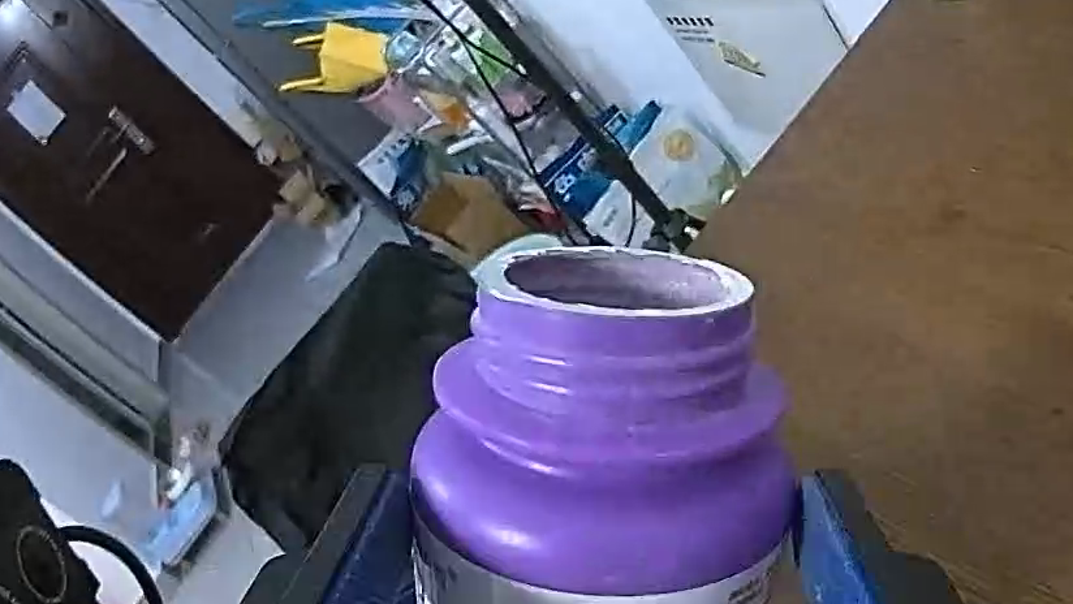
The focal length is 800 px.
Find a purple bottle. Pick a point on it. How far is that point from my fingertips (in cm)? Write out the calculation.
Where the fingertips would meet: at (610, 491), depth ≈ 12.9 cm
Purple bottle: at (603, 480), depth ≈ 10.6 cm
Forward = object depth - fingertip depth = 10.6 - 12.9 = -2.3 cm
Right of the fingertips ≈ -0.1 cm
Down from the fingertips ≈ -0.8 cm
Straight-line distance = √(forward² + right² + down²) = √((-2.3)² + (-0.1)² + (-0.8)²) = 2.4 cm
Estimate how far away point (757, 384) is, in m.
0.12
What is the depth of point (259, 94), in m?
2.44
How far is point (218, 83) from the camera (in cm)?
375.4
